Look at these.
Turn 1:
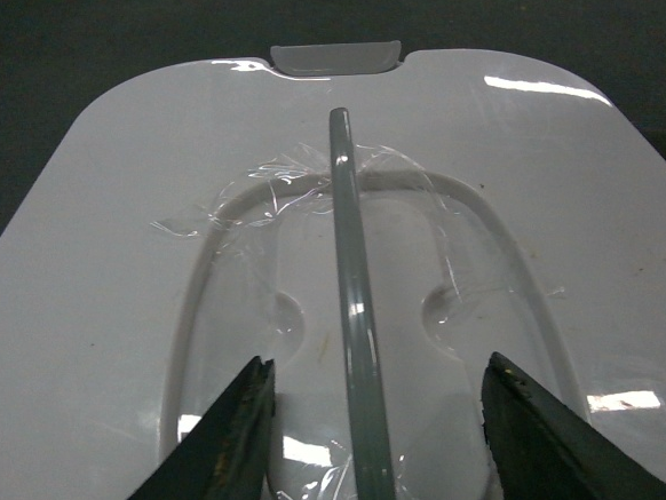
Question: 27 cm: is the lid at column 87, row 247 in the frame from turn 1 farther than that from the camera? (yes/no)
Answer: No.

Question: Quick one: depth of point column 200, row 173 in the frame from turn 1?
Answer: 15.9 cm.

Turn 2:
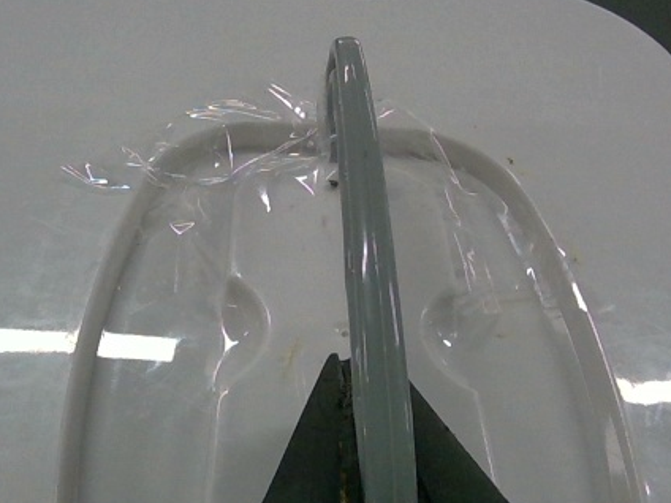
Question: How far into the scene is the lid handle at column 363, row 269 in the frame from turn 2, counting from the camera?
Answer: Depth: 8.5 cm.

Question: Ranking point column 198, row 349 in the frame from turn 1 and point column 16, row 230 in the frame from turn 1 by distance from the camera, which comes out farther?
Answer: Looks like point column 16, row 230 in the frame from turn 1.

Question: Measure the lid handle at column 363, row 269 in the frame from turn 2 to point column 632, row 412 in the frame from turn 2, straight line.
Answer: Roughly 7.4 cm in a straight line.

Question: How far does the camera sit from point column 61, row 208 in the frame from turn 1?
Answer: Its depth is about 14.4 cm.

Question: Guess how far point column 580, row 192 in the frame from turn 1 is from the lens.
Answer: Depth: 15.0 cm.

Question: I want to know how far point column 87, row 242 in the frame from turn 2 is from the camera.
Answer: 14.1 cm.

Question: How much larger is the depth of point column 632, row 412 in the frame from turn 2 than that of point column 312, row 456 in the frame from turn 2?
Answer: Depth difference is 5.3 cm.

